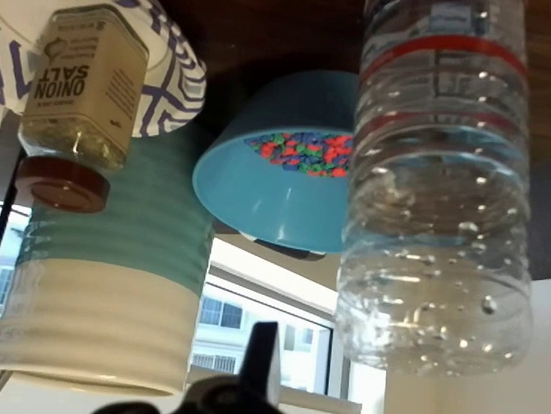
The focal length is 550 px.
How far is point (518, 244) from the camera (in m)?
0.172
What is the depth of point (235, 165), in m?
0.371
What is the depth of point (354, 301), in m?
0.174
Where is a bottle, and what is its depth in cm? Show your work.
Pixel: (434, 277)
Endpoints: (349, 184), (528, 184)
Apparent size = 528 - 349 = 179 px
Physical size ≈ 5.8 cm
Distance from the camera = focal length * physical size / apparent size = 550 * 5.8 / 179 = 17.8 cm
